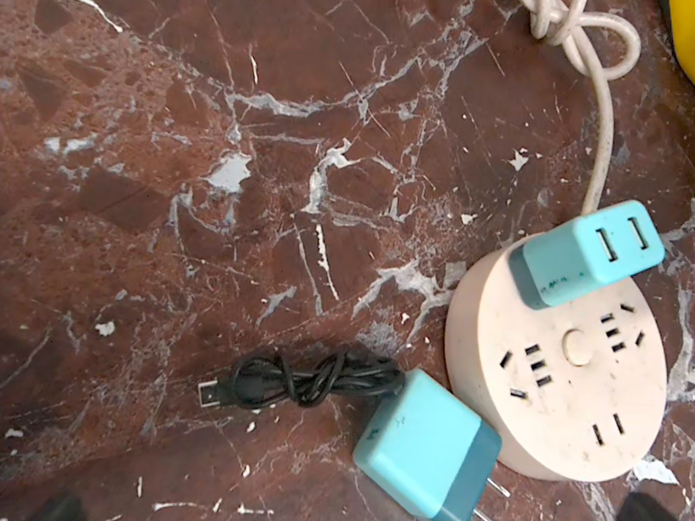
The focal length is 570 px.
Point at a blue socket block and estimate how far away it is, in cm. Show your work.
Location: (426, 450)
Edges: (378, 409), (480, 494)
Apparent size = √((480 − 378)² + (494 − 409)²) = 133 px
Physical size ≈ 4.9 cm
Distance = focal length × physical size / apparent size = 570 × 4.9 / 133 = 21.0 cm
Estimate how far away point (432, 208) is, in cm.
28.4
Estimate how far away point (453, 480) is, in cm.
21.6
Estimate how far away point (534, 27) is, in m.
0.338
